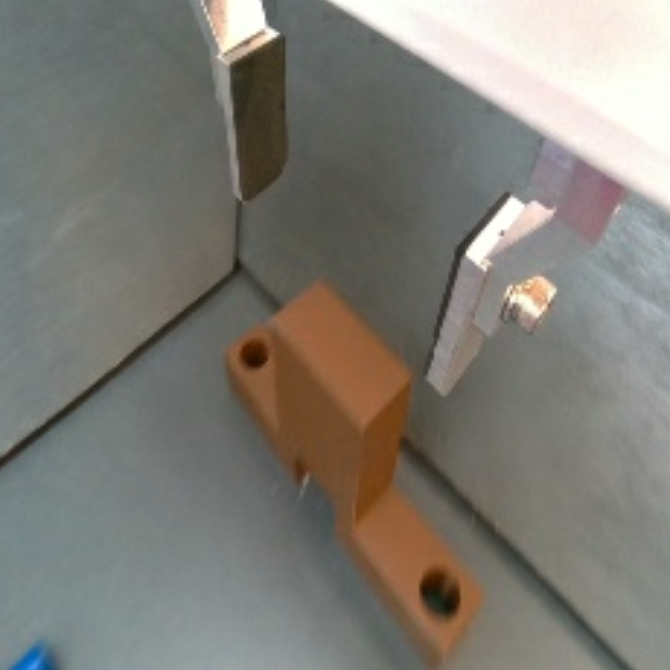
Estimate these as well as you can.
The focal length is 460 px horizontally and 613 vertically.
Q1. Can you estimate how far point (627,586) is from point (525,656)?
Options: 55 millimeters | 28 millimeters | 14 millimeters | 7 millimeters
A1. 55 millimeters

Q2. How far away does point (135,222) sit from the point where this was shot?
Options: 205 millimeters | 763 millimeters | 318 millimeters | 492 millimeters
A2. 318 millimeters

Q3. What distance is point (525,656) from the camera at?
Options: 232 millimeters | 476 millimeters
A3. 232 millimeters

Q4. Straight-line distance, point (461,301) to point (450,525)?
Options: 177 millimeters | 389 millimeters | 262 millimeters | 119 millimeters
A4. 177 millimeters

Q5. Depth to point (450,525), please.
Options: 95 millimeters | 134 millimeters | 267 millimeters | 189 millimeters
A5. 267 millimeters

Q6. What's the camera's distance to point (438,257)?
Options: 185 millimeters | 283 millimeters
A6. 283 millimeters

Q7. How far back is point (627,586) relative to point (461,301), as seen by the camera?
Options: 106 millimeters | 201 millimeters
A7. 106 millimeters

